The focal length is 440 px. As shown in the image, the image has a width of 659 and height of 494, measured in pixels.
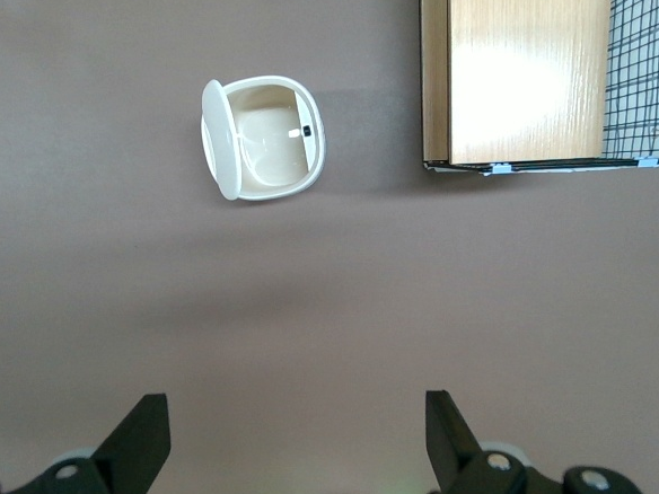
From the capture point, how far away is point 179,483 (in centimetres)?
70.9

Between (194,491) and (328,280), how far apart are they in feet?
1.376

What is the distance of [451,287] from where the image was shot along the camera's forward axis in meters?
0.638

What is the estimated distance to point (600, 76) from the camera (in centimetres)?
42.4

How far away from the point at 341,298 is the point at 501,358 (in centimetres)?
25.9

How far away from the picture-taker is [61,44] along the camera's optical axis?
58.5 centimetres

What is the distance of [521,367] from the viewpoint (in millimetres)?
658

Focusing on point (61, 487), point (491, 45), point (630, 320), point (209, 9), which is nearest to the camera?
point (61, 487)

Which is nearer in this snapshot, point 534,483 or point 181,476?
point 534,483

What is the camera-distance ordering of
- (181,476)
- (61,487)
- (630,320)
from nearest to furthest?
(61,487), (630,320), (181,476)

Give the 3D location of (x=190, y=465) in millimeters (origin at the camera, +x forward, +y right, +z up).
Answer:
(702, -225, -352)

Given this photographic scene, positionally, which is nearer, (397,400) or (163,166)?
(163,166)

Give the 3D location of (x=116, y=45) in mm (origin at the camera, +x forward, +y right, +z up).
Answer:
(584, -291, 276)

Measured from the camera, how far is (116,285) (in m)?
0.649

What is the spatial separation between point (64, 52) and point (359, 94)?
16.11 inches

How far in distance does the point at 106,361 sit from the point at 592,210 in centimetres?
75.8

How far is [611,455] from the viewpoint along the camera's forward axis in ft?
2.238

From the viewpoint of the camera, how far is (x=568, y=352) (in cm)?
65.3

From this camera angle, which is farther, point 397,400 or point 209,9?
point 397,400

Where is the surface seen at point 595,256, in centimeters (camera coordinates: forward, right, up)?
(62.5, 38.4, -1.4)

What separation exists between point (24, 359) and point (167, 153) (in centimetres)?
40.0

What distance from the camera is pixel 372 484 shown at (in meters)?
0.700

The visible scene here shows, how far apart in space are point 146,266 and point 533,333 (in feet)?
1.917
